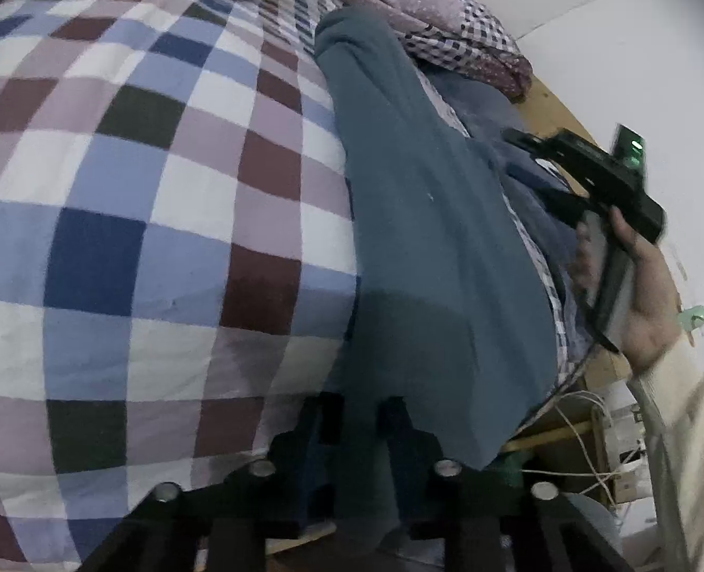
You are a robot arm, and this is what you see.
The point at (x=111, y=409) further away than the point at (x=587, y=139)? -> no
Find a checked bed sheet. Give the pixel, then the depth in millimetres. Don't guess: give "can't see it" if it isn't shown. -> (x=122, y=223), 67 millimeters
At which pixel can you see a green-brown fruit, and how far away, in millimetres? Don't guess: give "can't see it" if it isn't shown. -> can't see it
